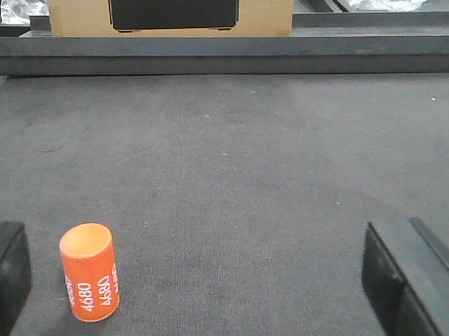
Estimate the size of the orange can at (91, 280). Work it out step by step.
True size ≈ 8.8 cm
Edge pixels: (82, 224), (98, 320)
Size in pixels = √((98 - 82)² + (320 - 224)²) = 97 px
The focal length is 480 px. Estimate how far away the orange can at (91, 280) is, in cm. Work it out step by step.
Depth = focal length · true size / size in pixels = 480 · 8.8 / 97 = 43.5 cm
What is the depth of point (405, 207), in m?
0.592
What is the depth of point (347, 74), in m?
0.945
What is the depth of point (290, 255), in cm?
52.0
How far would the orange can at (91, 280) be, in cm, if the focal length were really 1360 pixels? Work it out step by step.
Depth = focal length · true size / size in pixels = 1360 · 8.8 / 97 = 123.4 cm
